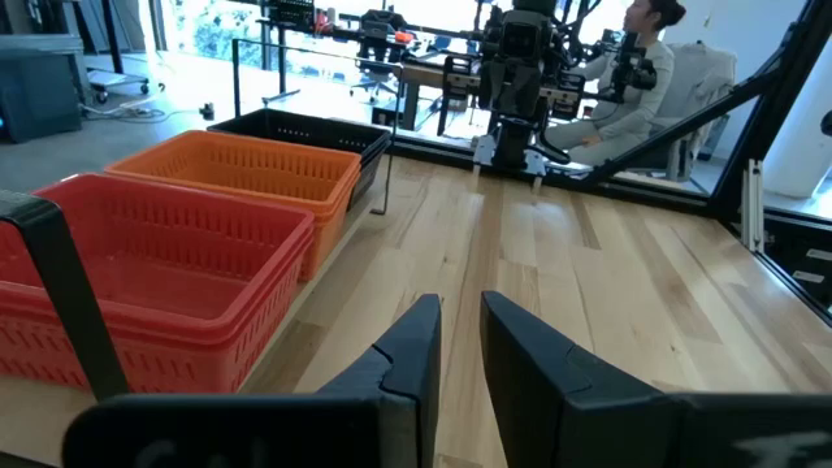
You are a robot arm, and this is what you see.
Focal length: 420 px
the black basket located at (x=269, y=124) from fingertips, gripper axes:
0.182 meters to the left, 0.014 meters up, 0.396 meters forward.
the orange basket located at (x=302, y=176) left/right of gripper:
Left.
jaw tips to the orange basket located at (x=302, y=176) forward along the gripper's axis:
0.269 meters.
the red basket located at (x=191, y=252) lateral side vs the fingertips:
Left.
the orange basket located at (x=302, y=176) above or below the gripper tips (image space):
Above.
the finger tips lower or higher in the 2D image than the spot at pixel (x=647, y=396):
Higher.
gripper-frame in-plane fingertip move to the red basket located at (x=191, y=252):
0.168 meters to the left, 0.053 meters down.
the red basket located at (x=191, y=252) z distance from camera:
0.288 meters.
